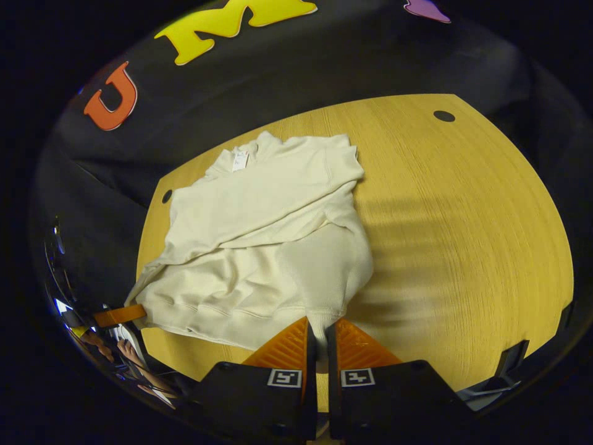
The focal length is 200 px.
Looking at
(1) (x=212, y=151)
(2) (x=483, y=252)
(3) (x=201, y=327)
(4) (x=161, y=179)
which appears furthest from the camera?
(4) (x=161, y=179)

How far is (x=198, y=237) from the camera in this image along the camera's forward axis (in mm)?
359

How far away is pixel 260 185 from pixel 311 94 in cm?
34.2

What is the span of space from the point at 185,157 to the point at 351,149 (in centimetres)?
60.7

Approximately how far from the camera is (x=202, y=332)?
24.6cm

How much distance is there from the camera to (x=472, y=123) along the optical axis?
283 mm

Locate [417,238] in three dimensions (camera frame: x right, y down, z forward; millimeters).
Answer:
(169, 25, 241)

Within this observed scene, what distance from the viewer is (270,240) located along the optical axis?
0.301 meters

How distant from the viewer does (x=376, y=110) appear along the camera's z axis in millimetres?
408

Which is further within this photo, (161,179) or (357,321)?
(161,179)

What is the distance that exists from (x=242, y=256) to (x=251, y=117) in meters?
0.464

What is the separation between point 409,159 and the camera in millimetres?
308

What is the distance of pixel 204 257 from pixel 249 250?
10.1cm

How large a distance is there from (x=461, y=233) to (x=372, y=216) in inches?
5.75

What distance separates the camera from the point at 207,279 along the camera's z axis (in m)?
0.303

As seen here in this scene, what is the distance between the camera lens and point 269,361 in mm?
78

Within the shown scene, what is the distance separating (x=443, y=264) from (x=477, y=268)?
0.059 m

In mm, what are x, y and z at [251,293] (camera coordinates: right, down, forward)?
(-69, 117, 269)

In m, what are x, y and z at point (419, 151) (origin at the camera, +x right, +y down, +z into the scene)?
(0.232, -0.160, 0.309)

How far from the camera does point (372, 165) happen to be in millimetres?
331

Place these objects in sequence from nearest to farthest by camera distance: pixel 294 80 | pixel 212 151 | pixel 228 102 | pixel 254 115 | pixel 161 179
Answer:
1. pixel 294 80
2. pixel 228 102
3. pixel 254 115
4. pixel 212 151
5. pixel 161 179

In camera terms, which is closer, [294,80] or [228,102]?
[294,80]

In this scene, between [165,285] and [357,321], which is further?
[165,285]
